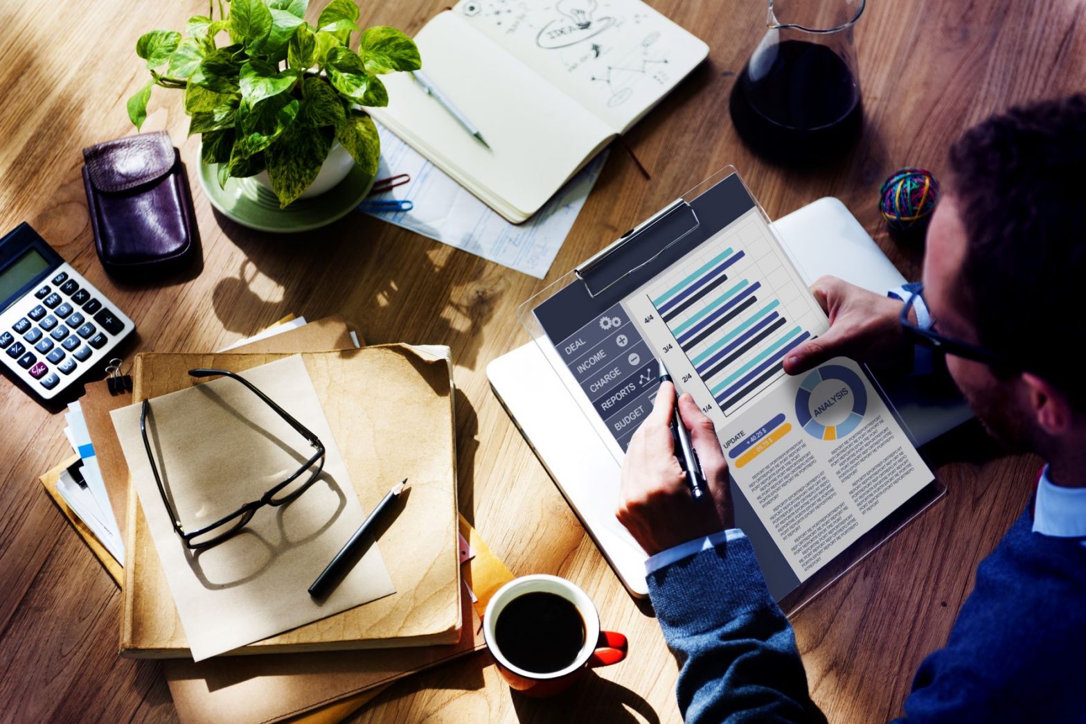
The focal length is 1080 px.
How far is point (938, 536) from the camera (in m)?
0.803
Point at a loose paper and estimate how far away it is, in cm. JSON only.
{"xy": [231, 475], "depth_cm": 77.5}
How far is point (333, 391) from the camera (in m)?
0.801
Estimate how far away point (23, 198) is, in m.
0.887
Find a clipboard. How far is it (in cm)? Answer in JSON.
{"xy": [697, 332], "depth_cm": 78.8}
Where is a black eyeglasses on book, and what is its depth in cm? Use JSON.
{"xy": [252, 506], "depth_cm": 75.9}
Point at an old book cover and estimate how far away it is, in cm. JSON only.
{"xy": [375, 452], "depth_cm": 79.0}
